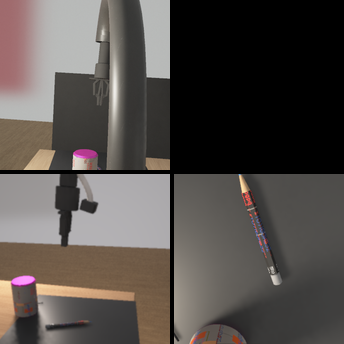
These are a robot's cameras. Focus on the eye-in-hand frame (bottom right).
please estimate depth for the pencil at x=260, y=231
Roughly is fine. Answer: 12 inches
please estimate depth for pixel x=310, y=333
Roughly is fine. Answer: 14 inches
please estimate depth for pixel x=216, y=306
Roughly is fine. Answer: 14 inches
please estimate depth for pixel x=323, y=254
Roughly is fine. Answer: 13 inches
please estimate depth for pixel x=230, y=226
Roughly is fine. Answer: 13 inches
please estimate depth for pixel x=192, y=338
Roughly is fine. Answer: 13 inches
